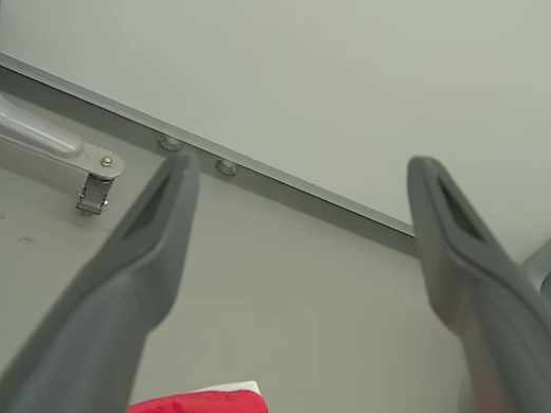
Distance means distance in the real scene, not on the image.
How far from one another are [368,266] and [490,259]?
2.724 feet

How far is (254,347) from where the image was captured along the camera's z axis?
0.69 metres

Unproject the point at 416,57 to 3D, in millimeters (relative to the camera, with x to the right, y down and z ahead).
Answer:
(193, -202, 680)

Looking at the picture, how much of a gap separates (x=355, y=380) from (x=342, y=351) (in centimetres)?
4.3

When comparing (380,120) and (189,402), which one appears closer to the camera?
(189,402)

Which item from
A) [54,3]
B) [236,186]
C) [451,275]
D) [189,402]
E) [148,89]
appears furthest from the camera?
[236,186]

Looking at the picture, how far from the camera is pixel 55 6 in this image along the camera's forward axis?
651mm

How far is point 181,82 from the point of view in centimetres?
72.2

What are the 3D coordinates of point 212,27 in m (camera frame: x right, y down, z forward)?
(-0.084, -0.238, 0.662)

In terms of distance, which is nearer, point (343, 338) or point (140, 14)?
point (140, 14)

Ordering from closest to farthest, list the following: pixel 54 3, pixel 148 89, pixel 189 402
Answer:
pixel 189 402 < pixel 54 3 < pixel 148 89

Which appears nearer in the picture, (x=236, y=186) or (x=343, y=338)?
(x=343, y=338)

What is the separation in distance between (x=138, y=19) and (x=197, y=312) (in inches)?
15.39

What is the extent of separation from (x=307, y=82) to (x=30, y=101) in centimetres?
42.5

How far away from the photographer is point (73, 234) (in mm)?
674

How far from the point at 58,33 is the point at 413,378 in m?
0.70

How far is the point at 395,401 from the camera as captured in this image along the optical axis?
734mm

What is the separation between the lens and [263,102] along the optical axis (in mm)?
738

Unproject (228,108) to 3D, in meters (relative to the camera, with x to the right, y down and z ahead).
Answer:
(-0.069, -0.144, 0.749)

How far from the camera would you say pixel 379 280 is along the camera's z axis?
886 mm

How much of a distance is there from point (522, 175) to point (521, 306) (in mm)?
820

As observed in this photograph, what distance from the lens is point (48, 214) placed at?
67.4 cm

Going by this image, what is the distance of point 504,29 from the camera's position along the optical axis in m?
0.65
